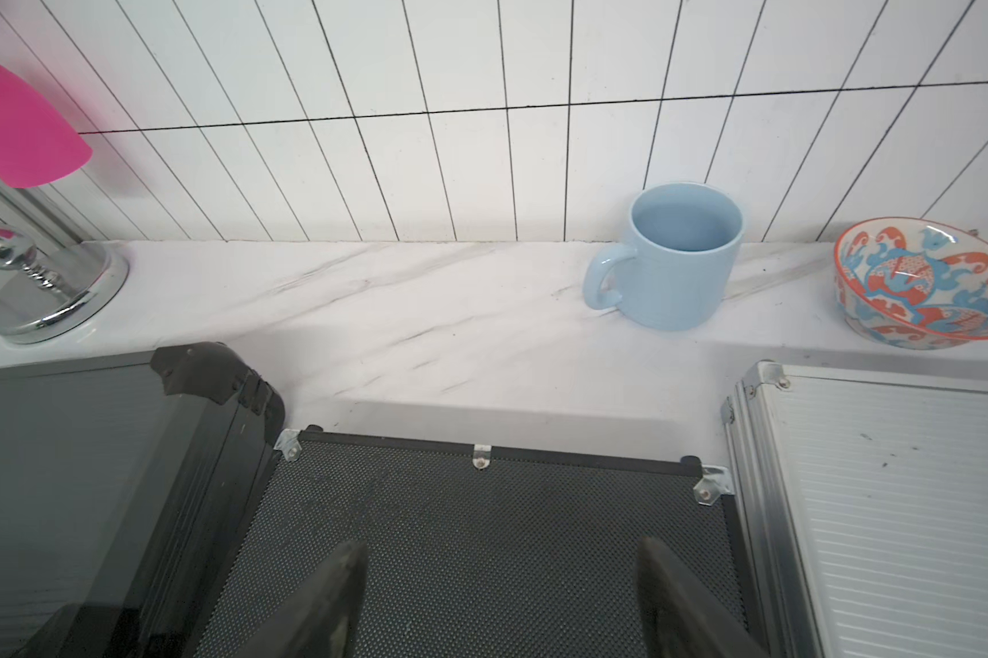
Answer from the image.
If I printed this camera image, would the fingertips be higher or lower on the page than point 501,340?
Lower.
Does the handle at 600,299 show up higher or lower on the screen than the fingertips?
Higher.
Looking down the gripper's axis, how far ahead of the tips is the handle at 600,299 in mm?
275 millimeters.
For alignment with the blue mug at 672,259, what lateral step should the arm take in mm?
Right: 133 millimeters.
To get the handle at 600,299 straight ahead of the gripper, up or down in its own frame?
Down.
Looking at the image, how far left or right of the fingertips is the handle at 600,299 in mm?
Right: 89 millimeters.
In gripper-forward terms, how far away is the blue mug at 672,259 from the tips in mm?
238 millimeters.
